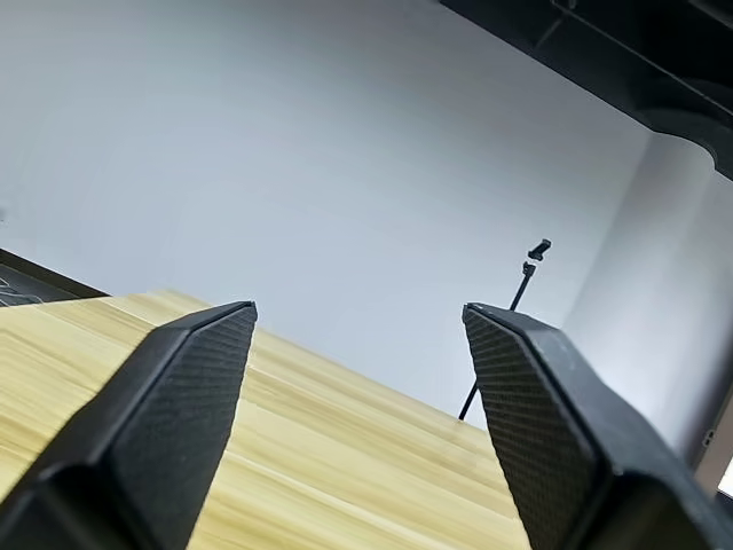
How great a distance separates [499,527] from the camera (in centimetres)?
48.2

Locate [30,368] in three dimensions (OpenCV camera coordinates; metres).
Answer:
(-0.359, 0.078, 0.365)

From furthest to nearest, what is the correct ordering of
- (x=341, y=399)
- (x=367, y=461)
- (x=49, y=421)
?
(x=341, y=399) > (x=367, y=461) > (x=49, y=421)

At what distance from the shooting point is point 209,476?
7.6cm

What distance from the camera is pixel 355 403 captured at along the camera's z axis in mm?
685

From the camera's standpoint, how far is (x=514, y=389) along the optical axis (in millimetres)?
73

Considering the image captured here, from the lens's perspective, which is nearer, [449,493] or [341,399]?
[449,493]

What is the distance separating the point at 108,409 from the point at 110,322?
2.039ft

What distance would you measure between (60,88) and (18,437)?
2411 millimetres

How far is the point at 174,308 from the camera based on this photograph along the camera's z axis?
0.74m

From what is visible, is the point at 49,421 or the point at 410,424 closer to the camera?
the point at 49,421

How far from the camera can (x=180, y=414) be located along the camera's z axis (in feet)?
0.21

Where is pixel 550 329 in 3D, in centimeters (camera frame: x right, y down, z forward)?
(3.8, 0.7, 7.3)

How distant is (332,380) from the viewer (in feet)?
2.47

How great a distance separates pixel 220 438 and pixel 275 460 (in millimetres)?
368

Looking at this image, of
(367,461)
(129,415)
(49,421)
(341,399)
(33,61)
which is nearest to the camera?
(129,415)

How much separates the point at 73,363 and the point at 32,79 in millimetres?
2383

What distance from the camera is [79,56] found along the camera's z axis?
6.019 feet

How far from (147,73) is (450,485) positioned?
7.883ft

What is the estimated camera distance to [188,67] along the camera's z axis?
189.4cm

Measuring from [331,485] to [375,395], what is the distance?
380 mm

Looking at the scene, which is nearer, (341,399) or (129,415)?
(129,415)

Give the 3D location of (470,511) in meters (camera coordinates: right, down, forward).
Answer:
(0.143, 0.305, 0.489)
